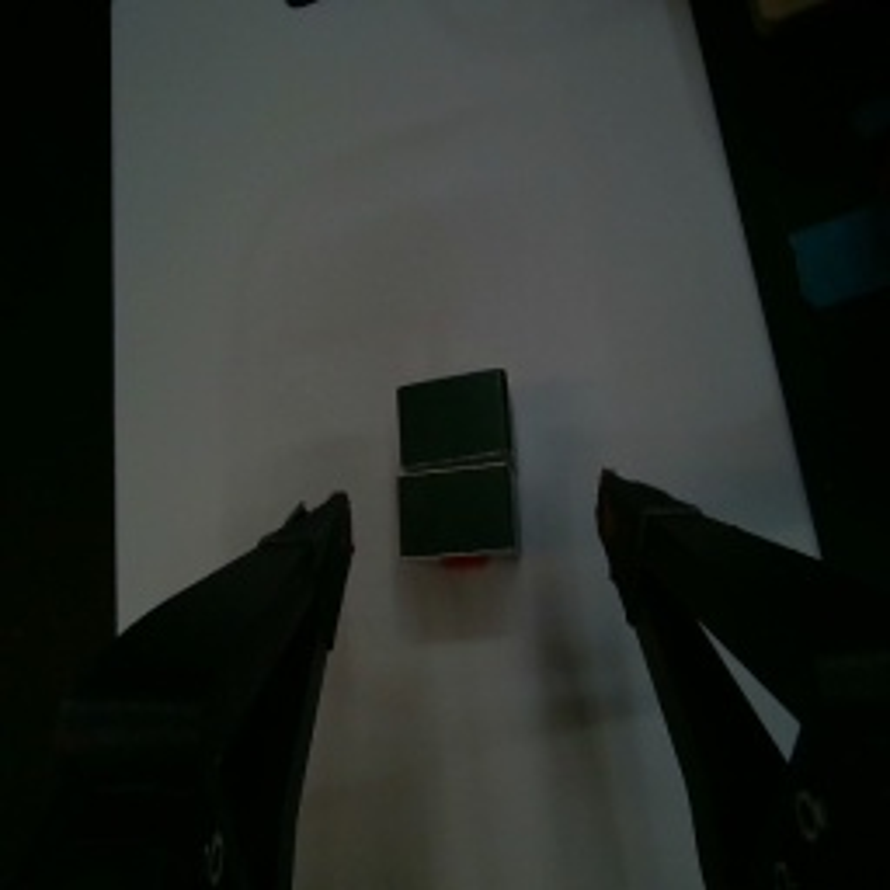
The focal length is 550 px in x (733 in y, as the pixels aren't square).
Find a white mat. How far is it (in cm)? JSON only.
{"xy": [415, 245], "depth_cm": 22.1}
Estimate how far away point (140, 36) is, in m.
0.272
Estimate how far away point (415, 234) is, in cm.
22.2
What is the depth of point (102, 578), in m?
0.217
